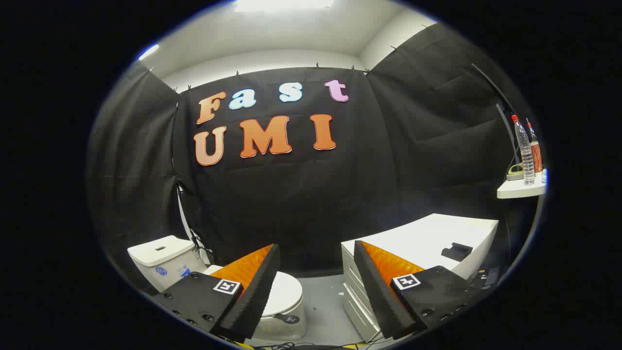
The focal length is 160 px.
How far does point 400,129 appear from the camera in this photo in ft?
3.364

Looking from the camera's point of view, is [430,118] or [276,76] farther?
[276,76]

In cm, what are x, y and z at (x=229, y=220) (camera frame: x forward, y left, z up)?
(115.0, 71.2, -37.0)

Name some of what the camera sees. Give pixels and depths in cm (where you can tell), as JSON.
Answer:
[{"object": "small shelf", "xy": [518, 191]}, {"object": "white cabinet", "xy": [418, 237], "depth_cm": 41.0}, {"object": "toilet", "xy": [284, 301]}]

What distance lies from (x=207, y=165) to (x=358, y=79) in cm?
161.8

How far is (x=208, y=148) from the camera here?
1116mm

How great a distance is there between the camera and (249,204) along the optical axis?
114.0cm

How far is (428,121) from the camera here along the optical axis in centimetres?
77.8

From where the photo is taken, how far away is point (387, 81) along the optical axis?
3.299 feet

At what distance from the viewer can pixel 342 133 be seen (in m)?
1.165

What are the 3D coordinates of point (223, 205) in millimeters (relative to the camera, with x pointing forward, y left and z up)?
(1140, 751, -228)

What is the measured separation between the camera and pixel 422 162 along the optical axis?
90.3cm

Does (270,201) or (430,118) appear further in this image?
(270,201)

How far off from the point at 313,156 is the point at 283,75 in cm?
99.9

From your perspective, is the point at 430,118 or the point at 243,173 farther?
the point at 243,173

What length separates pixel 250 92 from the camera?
1.145 meters

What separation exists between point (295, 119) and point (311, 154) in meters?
0.355

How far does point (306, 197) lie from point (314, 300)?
0.912 metres
